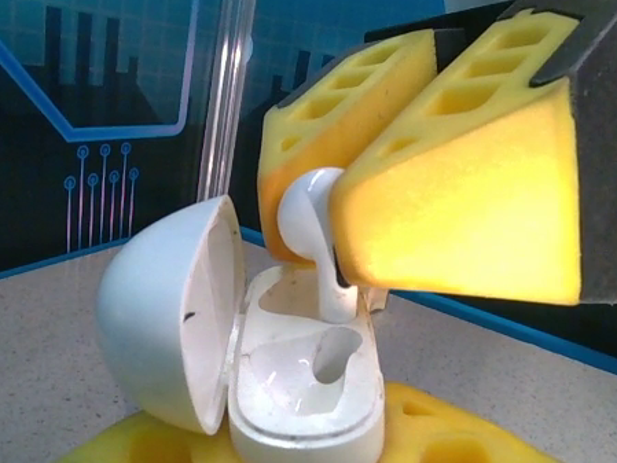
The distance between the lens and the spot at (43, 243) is 67.3cm.
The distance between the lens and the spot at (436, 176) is 7.4cm.
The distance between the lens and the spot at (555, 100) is 7.2cm.
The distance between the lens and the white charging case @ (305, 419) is 6.1cm.
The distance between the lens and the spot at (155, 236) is 7.3cm.
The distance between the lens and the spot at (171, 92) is 79.5cm.
